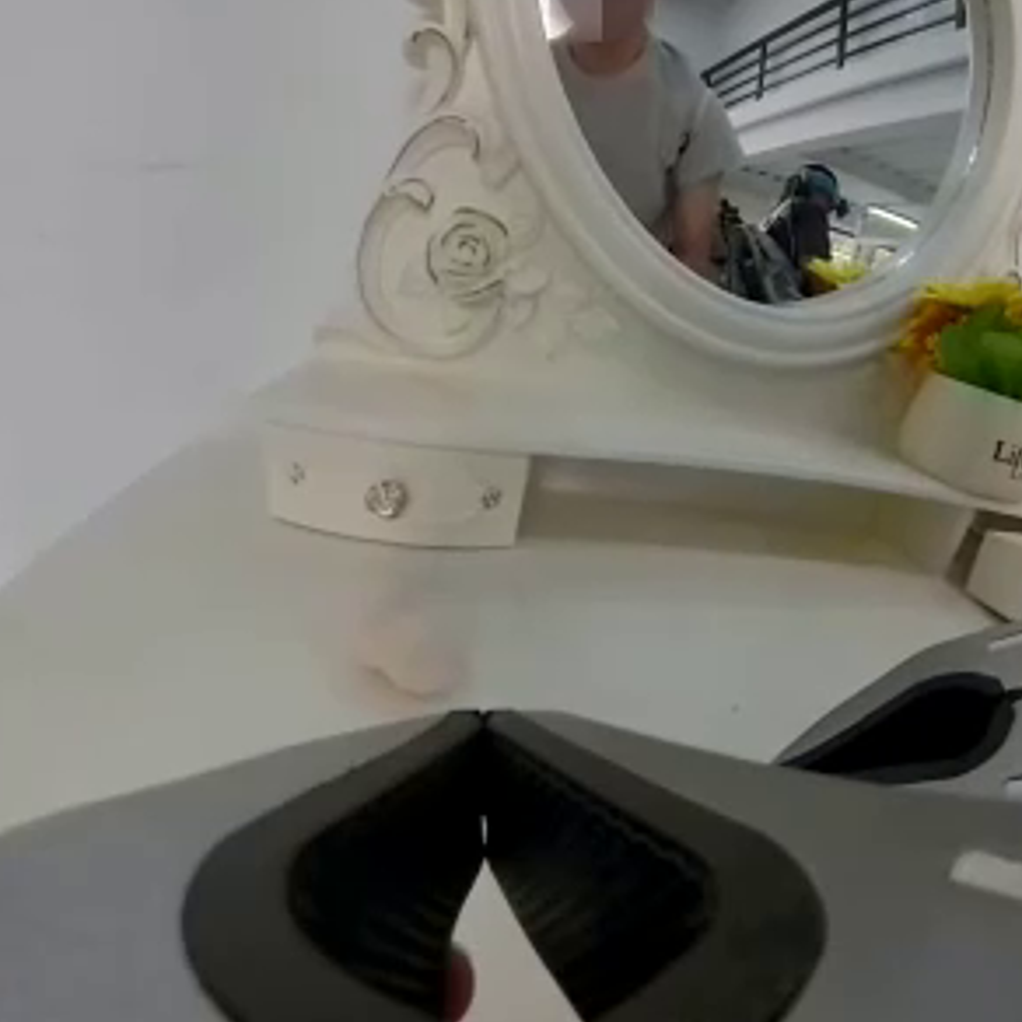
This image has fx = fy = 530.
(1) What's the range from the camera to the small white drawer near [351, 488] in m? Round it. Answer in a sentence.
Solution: The small white drawer near [351, 488] sits 0.33 m from the camera.
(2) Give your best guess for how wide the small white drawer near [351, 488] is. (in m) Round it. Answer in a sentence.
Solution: The real width of the small white drawer near [351, 488] is roughly 0.07 m.
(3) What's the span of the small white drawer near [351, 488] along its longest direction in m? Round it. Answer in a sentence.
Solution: The object referred to as the small white drawer near [351, 488] is roughly 0.17 m long.
